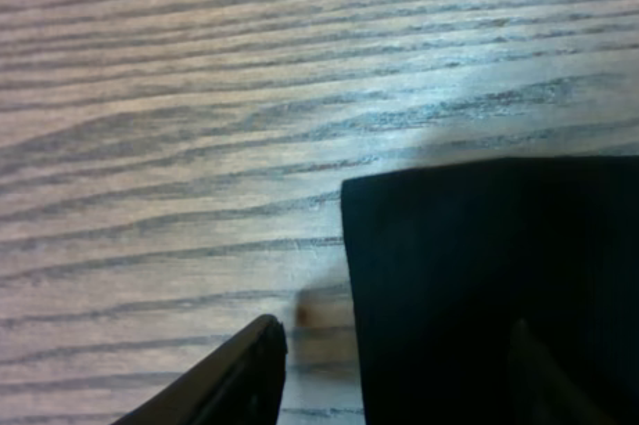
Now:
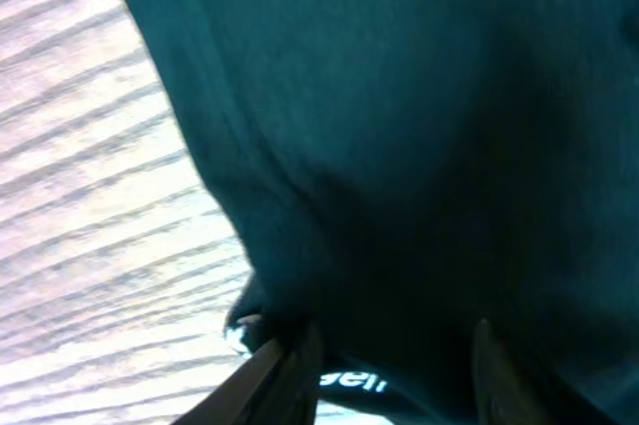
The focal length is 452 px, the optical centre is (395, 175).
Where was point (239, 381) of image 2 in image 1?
on the gripper
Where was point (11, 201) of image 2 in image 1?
[116, 391]
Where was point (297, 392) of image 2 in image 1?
on the gripper
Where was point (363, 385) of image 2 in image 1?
out of view
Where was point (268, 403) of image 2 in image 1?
on the gripper
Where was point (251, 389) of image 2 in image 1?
on the gripper
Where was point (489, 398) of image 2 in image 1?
on the gripper
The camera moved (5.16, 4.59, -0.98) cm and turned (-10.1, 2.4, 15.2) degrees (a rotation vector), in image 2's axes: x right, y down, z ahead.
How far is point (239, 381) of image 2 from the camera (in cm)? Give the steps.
In image 1: it moves with the camera, so can't triangulate
Depth by eye ≈ 6.5 cm
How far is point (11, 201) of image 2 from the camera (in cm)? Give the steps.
In image 1: (116, 391)
Lens distortion: small
With the camera's turn undone = (116, 391) rotated by (10.1, -2.4, -15.2) degrees = (166, 367)
Parallax in y = 367 − 201 = 166 px
Pixels from centre = 367 − 175 = 192 px
Depth = (focal length × move down − pixels from centre × move ahead) ÷ parallax = (452 × 4.59 − 192 × (-0.98)) ÷ 166 = (2074.68 − (-188.16)) ÷ 166 = 2262.84 ÷ 166 = 13.6 cm
